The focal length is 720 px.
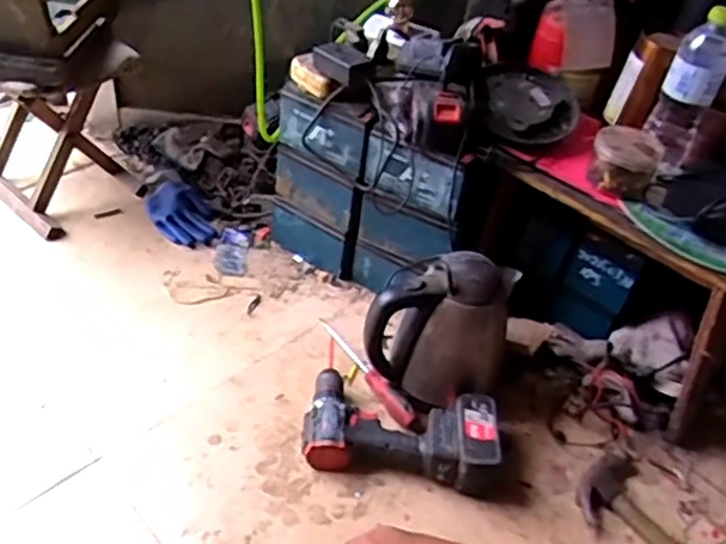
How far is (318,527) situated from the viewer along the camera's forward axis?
34.63 inches

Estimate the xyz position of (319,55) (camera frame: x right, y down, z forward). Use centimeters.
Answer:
(-6.2, -31.0, 101.9)

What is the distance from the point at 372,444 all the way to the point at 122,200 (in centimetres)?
70.8

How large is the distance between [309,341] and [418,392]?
7.77 inches

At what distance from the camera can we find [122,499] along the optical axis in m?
0.88

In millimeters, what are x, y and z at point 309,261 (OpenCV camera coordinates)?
(-92, -18, 1225)

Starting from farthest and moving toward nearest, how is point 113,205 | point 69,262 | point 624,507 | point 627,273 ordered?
1. point 113,205
2. point 69,262
3. point 627,273
4. point 624,507

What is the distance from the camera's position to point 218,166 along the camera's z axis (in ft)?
4.31

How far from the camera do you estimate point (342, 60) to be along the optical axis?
0.99m

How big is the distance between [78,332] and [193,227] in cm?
28.3

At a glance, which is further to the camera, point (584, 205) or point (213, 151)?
point (213, 151)

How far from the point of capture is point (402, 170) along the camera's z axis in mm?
1025

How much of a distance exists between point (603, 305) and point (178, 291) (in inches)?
25.99

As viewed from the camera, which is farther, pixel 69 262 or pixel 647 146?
pixel 69 262

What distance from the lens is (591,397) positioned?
3.448 ft

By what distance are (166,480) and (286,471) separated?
151 millimetres

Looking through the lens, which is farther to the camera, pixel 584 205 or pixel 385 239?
pixel 385 239

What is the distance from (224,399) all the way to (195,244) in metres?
0.33

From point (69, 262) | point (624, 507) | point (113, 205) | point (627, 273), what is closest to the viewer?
point (624, 507)

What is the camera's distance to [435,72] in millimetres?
1022

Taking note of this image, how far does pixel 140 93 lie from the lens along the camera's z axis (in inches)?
55.23

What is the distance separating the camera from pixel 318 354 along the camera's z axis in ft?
3.54

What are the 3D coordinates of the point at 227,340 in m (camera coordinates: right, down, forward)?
(-0.205, 0.103, 1.083)
